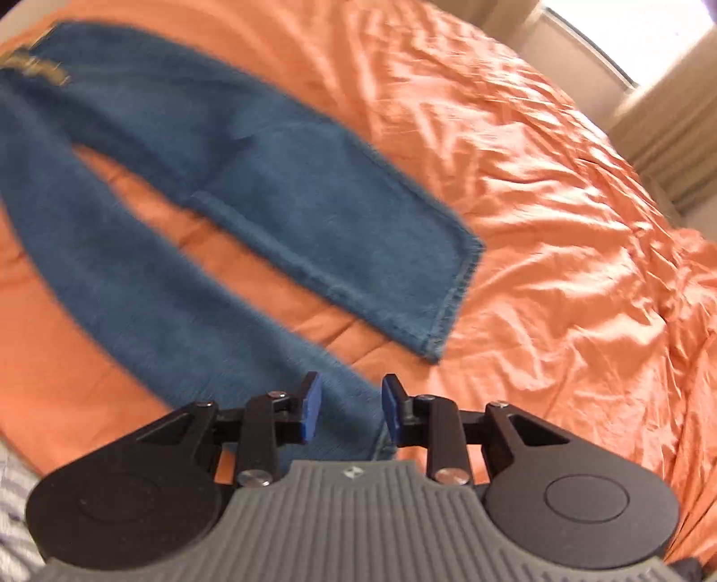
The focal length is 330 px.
What's the extra depth of the surface at <416, 164> beyond the surface at <105, 382> (centimeters)? Digits only.
17.1
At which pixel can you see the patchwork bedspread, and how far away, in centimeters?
not in view
Give a pixel on the bedspread, and its distance along the optical axis in centimeters.
<560, 223>, 40.5 cm
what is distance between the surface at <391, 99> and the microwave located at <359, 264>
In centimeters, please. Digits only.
no microwave in view
